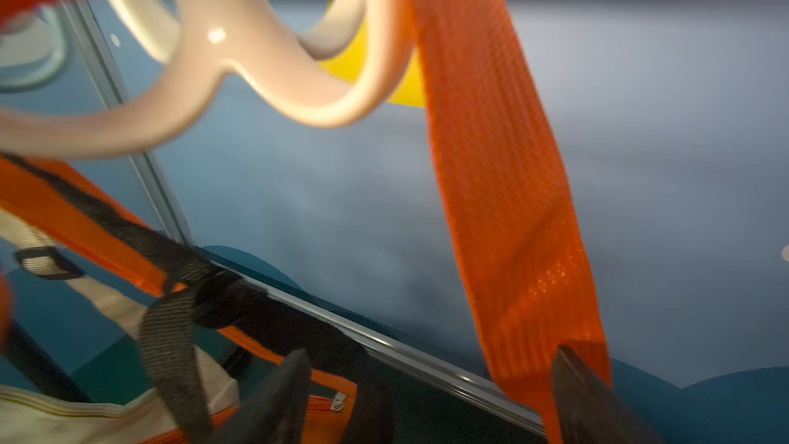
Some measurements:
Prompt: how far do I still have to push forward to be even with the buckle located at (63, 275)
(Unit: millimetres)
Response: It's 98 mm.

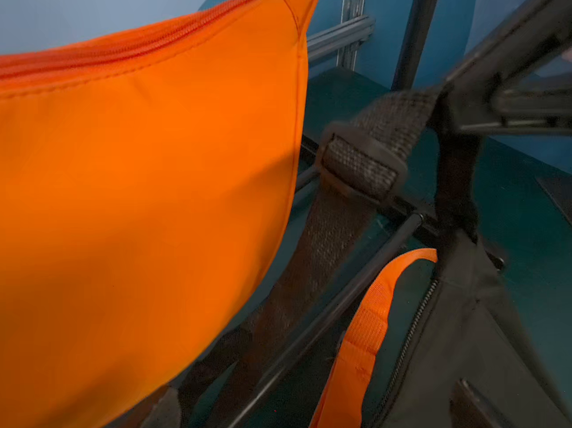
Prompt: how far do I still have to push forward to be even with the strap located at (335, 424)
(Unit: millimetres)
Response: It's 100 mm.

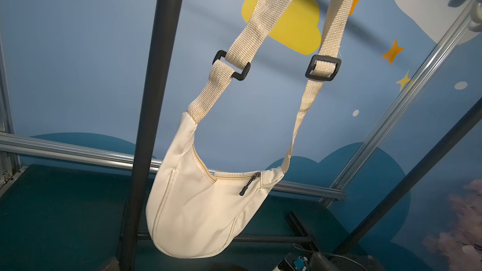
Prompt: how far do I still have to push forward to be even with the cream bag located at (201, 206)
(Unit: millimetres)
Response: It's 167 mm.

